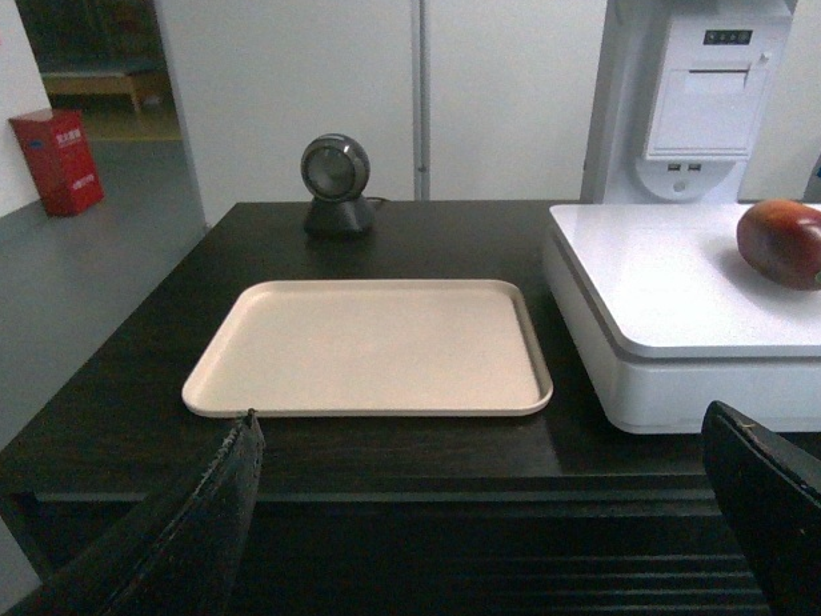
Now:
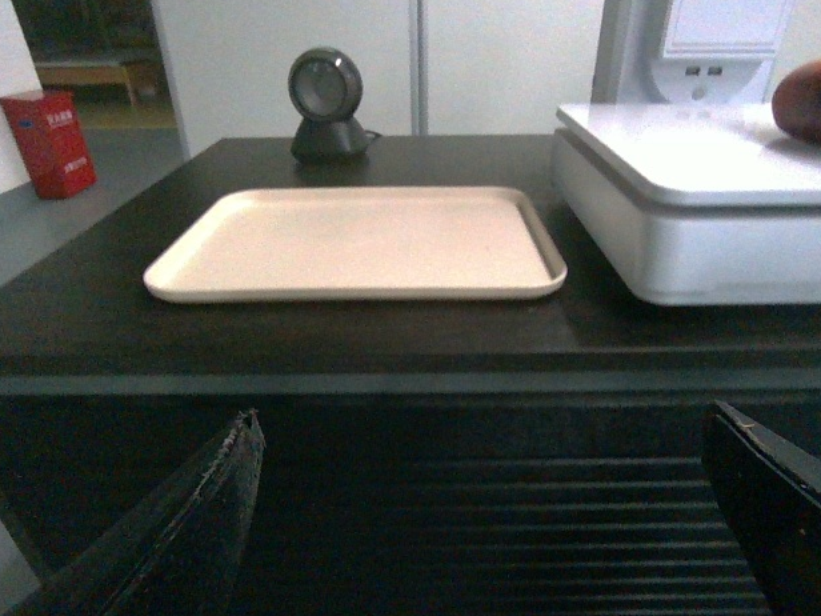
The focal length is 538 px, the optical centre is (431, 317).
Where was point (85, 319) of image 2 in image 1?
[133, 433]
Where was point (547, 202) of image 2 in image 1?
[538, 288]
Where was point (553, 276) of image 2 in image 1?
[541, 394]
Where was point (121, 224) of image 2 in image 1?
[153, 316]
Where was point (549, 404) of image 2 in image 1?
[535, 515]
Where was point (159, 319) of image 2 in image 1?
[197, 434]
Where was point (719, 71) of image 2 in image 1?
[698, 167]
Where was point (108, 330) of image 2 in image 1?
[154, 446]
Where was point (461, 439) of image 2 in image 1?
[459, 542]
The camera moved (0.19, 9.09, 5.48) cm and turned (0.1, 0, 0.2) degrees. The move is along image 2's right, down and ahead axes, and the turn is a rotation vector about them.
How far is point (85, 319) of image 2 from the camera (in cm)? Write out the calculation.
Match in image 1: (133, 433)
Lens distortion: small
With the camera's turn undone = (133, 433) rotated by (-0.1, 0, -0.2) degrees = (133, 435)
Shift in y = 435 − 319 = 116 px
Pixels from centre = 435 − 317 = 118 px
Depth = (focal length × move down − pixels from centre × move ahead) ÷ shift = (538 × 9.09 − 118 × 5.48) ÷ 116 = (4890.42 − 646.64) ÷ 116 = 4243.78 ÷ 116 = 36.6 cm
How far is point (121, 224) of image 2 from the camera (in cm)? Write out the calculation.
Match in image 1: (153, 316)
Lens distortion: small
With the camera's turn undone = (153, 316) rotated by (-0.1, 0, -0.2) degrees = (153, 318)
Shift in y = 318 − 224 = 94 px
Pixels from centre = 318 − 317 = 1 px
Depth = (focal length × move down − pixels from centre × move ahead) ÷ shift = (538 × 9.09 − 1 × 5.48) ÷ 94 = (4890.42 − 5.48) ÷ 94 = 4884.94 ÷ 94 = 52.0 cm
